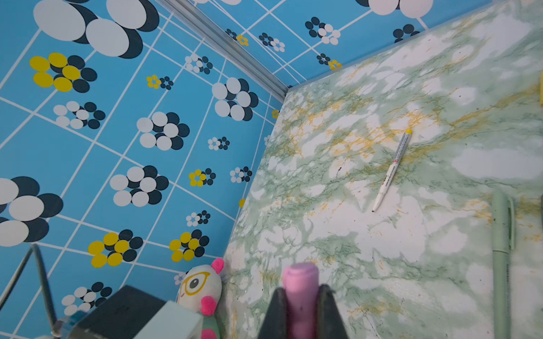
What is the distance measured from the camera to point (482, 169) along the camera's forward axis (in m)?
0.25

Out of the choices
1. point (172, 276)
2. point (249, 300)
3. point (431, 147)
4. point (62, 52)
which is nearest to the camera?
point (431, 147)

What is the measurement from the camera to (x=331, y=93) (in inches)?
21.79

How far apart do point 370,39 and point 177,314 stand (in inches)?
22.54

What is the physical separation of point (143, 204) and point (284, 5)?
55.7 centimetres

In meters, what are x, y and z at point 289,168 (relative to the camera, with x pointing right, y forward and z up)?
(0.049, 0.571, 0.003)

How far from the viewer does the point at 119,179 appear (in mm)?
604

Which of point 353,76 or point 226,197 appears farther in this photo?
point 226,197

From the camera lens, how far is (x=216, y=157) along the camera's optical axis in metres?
0.72

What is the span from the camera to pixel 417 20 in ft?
1.38

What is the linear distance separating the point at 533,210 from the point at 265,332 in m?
0.29

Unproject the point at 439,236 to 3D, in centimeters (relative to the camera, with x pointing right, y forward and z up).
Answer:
(19.7, 26.2, -7.4)

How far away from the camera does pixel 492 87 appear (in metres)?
0.27

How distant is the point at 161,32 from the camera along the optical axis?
0.64 metres

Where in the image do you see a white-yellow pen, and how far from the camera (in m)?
(392, 170), 0.337 m

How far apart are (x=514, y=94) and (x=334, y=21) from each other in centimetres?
37.1

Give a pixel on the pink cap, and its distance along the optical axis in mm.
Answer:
(300, 281), 85 mm

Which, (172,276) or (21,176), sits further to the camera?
(172,276)

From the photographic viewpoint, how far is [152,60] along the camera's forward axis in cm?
63.2
